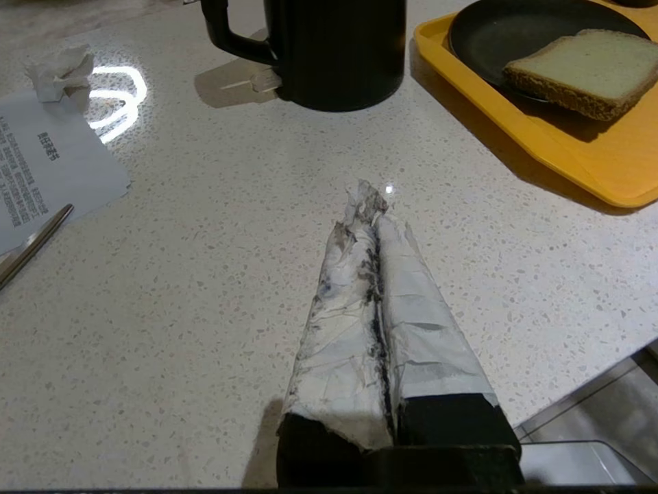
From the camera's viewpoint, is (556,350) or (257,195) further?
(257,195)

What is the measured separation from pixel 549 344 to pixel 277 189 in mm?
244

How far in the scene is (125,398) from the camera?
290 mm

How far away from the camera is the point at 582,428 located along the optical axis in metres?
1.023

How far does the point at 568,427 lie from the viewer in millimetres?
1031

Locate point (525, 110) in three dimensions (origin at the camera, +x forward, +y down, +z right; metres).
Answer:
(0.428, -0.130, 0.187)

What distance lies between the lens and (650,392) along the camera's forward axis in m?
1.063

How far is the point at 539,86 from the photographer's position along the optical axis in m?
0.409

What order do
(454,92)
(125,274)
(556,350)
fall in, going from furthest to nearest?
(454,92) > (125,274) > (556,350)

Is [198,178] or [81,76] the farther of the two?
[81,76]

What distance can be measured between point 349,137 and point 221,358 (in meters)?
0.238

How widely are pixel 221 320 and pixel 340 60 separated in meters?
0.255

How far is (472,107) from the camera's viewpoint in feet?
1.462

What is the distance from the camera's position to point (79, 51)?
0.553 m

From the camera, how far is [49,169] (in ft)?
1.431

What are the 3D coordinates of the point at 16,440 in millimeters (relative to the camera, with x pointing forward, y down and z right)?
(280, 122, -197)

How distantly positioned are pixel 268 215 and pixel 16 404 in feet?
0.718

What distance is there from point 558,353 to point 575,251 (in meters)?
0.088

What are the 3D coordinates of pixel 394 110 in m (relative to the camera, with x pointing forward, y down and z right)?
(0.451, -0.137, 0.065)

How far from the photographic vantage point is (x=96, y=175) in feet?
1.394

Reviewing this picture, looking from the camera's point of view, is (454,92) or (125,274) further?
(454,92)

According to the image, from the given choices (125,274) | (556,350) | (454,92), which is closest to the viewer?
(556,350)

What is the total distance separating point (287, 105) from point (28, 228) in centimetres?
26.7
